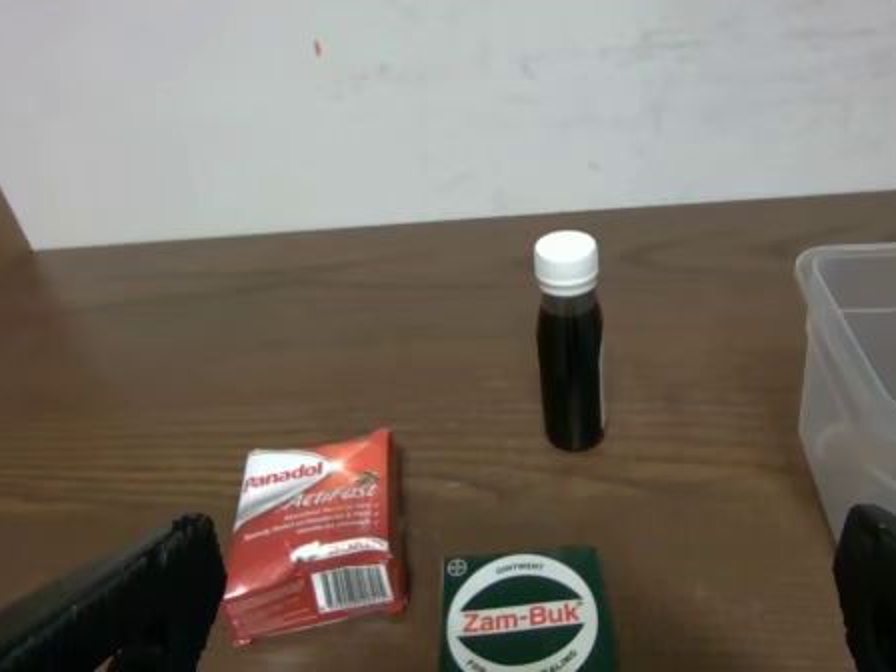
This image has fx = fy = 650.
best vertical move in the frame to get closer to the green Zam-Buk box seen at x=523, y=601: down
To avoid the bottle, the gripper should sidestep left.
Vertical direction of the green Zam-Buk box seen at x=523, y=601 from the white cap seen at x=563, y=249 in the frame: down
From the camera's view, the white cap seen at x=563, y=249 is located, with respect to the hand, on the right.
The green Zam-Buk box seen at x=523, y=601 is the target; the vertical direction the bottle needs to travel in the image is down.
